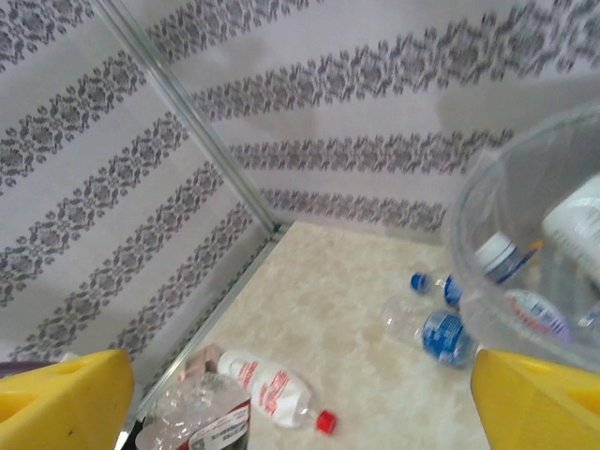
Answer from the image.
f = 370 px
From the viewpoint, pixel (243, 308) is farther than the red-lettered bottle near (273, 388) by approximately twenty-three centimetres.
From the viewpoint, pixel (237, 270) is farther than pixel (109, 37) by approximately twenty-eight centimetres.
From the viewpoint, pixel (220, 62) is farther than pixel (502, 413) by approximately fifty-five centimetres.
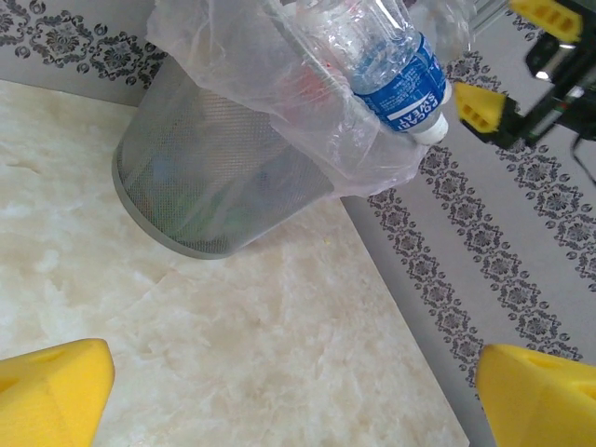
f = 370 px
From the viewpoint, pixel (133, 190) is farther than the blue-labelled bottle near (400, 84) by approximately fourteen centimetres.
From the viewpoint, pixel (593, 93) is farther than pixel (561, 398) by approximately twenty-five centimetres.
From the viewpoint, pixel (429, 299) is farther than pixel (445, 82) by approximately forty-seven centimetres.
